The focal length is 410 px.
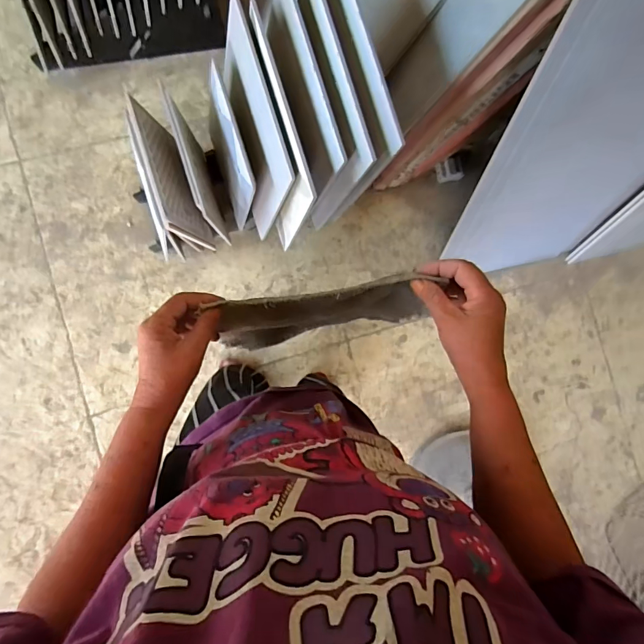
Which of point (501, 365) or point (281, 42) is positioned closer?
point (501, 365)

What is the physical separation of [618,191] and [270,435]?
1341 millimetres

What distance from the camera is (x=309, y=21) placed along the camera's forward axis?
814mm

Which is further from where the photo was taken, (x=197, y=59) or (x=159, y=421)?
(x=197, y=59)

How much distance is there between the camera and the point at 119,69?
1.391 metres

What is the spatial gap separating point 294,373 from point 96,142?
100.0 centimetres

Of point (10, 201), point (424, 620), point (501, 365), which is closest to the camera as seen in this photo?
point (424, 620)

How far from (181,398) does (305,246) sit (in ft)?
3.454

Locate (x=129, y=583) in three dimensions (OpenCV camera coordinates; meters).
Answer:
(-0.106, 0.144, 0.225)

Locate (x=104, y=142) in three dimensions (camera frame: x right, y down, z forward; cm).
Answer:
(-71.4, -59.0, 134.2)

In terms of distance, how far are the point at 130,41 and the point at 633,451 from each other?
2.207m

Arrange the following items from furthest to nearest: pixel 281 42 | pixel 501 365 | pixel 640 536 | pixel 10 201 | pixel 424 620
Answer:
pixel 10 201, pixel 281 42, pixel 640 536, pixel 501 365, pixel 424 620

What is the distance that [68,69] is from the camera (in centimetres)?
131.7

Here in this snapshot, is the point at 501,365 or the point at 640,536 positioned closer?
the point at 501,365

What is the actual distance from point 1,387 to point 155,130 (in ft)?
3.235

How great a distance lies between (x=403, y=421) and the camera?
1.406m

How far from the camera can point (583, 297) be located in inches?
60.22

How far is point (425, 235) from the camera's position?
148.6cm

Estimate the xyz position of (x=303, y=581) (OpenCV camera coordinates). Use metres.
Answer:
(-0.009, 0.124, 0.195)

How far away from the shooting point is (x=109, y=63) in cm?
137.9

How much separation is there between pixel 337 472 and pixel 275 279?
1142 mm

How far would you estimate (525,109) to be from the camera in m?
0.757

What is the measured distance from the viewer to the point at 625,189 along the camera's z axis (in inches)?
47.50
